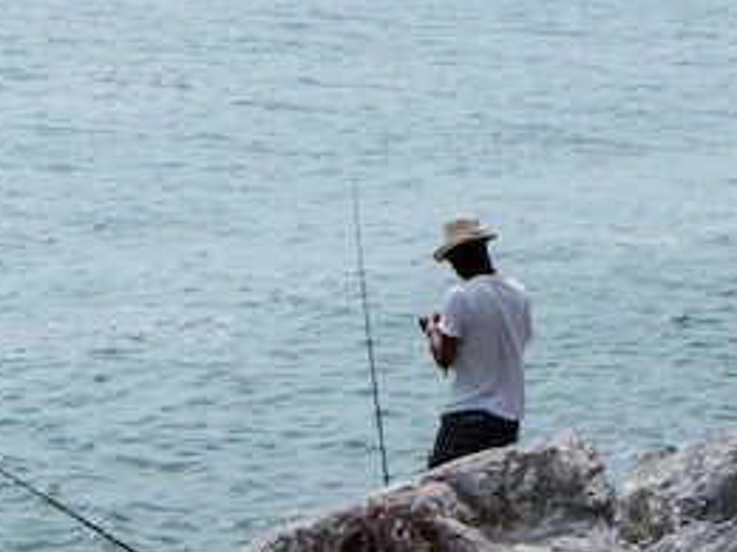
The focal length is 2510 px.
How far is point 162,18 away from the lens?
46884 mm

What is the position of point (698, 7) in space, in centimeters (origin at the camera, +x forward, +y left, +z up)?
(4657, -614, 501)

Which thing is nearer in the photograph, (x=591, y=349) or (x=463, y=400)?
(x=463, y=400)

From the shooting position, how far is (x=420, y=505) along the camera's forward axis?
25.7 feet

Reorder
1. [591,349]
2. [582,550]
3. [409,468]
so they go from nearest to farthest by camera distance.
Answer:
[582,550] → [409,468] → [591,349]

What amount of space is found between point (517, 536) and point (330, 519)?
1.04 metres

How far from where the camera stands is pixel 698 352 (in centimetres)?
1924

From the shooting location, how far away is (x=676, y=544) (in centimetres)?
818

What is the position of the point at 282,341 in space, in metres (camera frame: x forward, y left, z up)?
(19.67, 0.67, -0.51)

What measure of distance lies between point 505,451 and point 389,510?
4.22 ft

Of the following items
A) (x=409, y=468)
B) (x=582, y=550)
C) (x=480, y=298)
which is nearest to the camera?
(x=582, y=550)

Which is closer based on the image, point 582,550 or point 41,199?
point 582,550

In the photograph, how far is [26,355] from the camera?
1943 cm

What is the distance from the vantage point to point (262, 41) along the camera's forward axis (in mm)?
42862

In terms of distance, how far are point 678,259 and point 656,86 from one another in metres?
12.3

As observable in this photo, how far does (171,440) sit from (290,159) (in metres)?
12.3

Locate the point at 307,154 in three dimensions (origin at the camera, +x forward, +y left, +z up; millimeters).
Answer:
(29482, 711, 1426)

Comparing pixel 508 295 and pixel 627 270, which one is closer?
pixel 508 295

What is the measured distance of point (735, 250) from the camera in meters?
22.7

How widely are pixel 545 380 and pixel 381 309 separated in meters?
2.90

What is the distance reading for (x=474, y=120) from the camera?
3175 cm

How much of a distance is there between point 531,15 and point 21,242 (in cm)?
2247

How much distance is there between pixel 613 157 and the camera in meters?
28.4
